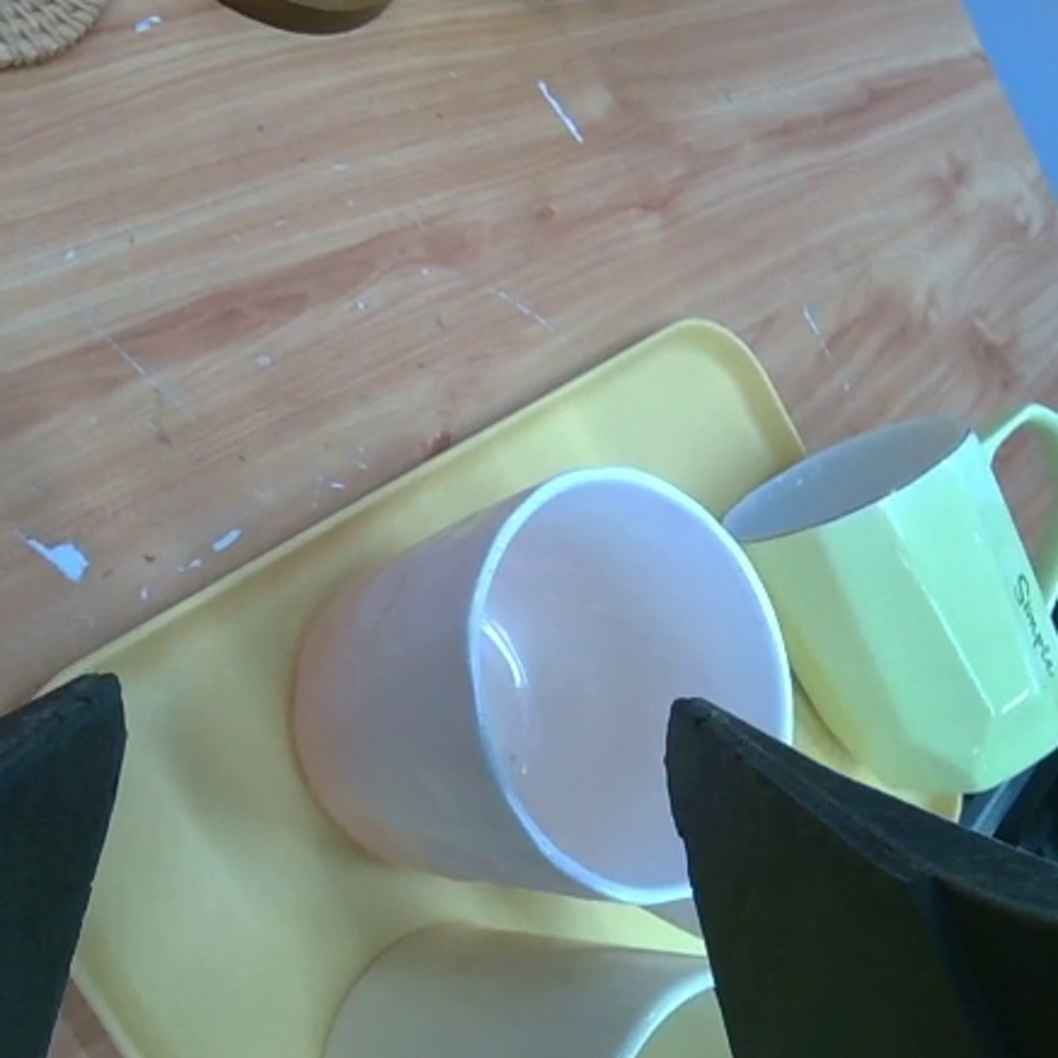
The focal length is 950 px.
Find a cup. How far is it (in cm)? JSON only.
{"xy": [904, 582], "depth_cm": 28.0}
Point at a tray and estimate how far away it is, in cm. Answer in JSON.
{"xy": [238, 909], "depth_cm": 22.7}
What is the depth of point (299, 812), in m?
0.240
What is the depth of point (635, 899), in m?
0.177
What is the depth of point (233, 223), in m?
0.268
